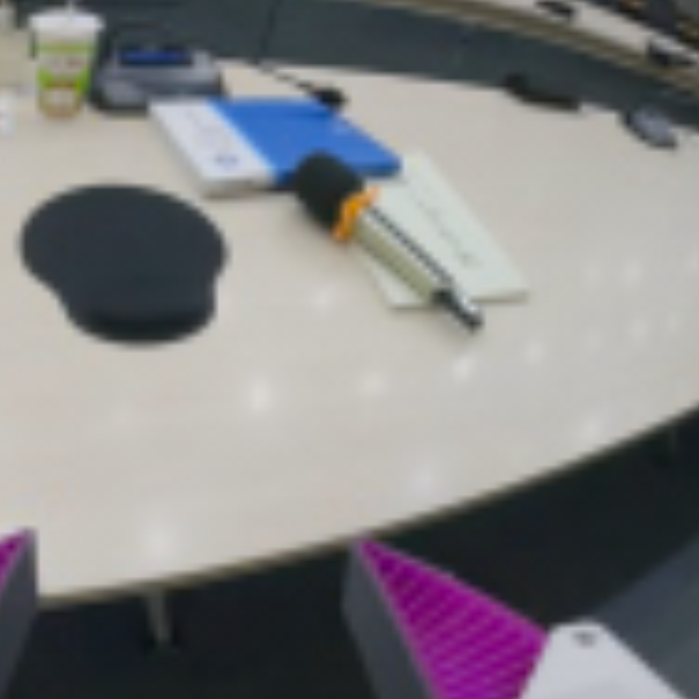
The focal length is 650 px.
Which is further into the scene, the round black mat at pixel 122,256 or the spot at pixel 301,174? Tell me briefly.
=> The spot at pixel 301,174, I'd say.
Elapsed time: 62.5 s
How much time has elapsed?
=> 62.5 seconds
How far is the spot at pixel 449,472 from the spot at pixel 301,174? Tell me briefly.
=> About 0.373 m, straight-line.
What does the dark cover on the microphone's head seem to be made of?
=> It seems to be made of foam.
Please give distance of the round black mat at pixel 122,256 from the spot at pixel 583,33. Tell me briefly.
=> My estimate is 2.774 m.
does the spot at pixel 449,472 exceed 0.2 m in distance from the camera
Yes or no?
=> yes
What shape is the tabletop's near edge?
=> The near edge of the tabletop is a gentle curve.
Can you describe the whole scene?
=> A pale, shiny table with a curved edge holds a black mouse pad, a microphone with a dark foam top, a blue and white item and a patterned cup. Below the table edge, there are grey and purple ridged parts at the bottom of the view. The picture is rather blurry.
